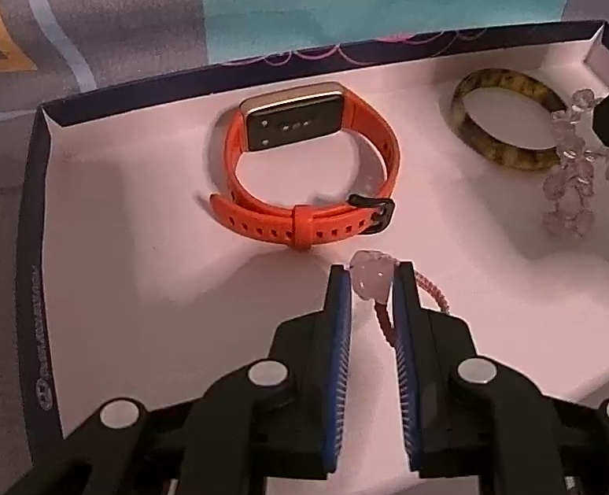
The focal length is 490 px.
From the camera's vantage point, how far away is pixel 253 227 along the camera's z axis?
0.166 meters

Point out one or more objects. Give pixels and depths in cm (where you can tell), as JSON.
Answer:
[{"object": "orange watch", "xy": [310, 168], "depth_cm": 19.1}, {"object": "pink corded bracelet", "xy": [374, 283]}, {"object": "mottled bangle", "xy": [511, 128]}, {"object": "pink woven cord bracelet", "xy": [428, 289]}, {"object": "clear bead bracelet", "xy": [577, 183]}, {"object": "white tray", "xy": [113, 215], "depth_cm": 17.7}]

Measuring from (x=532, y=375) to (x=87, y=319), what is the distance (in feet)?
0.495

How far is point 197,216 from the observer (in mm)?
178

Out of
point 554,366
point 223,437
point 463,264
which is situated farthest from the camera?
point 463,264

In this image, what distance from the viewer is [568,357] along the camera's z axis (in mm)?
150

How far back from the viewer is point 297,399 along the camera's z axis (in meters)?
0.083

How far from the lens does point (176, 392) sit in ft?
0.473

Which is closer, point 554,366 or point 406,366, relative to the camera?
point 406,366

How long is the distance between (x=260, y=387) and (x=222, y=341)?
7.4 cm

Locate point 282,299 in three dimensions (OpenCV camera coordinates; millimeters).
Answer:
(-8, 17, 162)

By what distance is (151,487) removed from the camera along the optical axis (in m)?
0.073

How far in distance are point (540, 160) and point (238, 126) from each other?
127mm

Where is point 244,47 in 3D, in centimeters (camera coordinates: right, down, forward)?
(-3.5, -10.8, 24.9)

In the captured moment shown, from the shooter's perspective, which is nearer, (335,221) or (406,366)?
(406,366)

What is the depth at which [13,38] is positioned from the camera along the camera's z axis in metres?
0.203

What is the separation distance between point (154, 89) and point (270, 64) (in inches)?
1.92

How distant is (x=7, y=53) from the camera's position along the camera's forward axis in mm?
209
